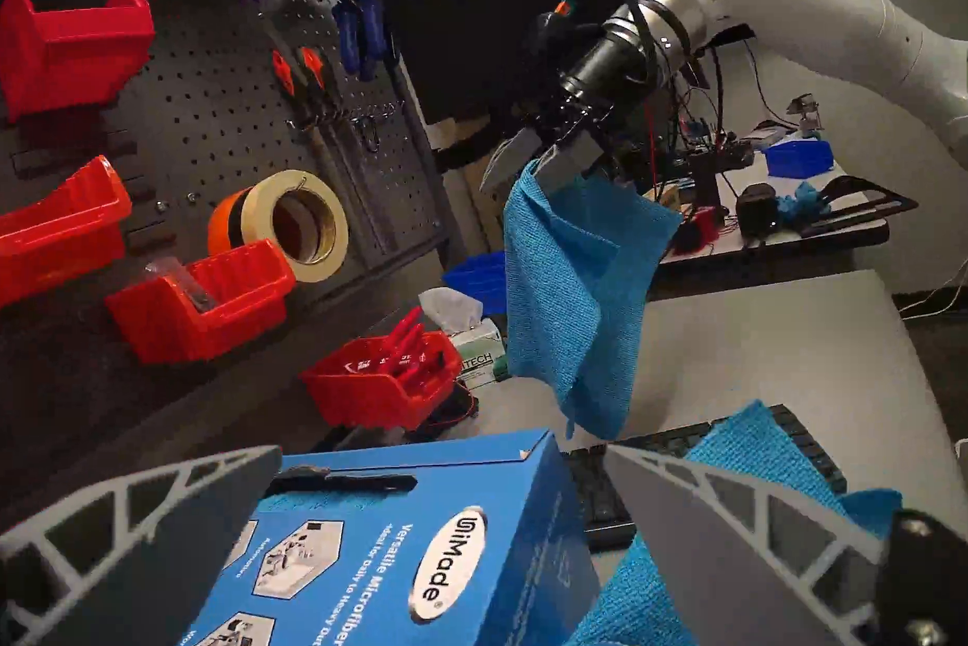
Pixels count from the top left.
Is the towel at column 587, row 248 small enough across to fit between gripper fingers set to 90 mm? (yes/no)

no

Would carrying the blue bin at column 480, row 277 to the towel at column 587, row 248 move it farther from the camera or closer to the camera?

closer

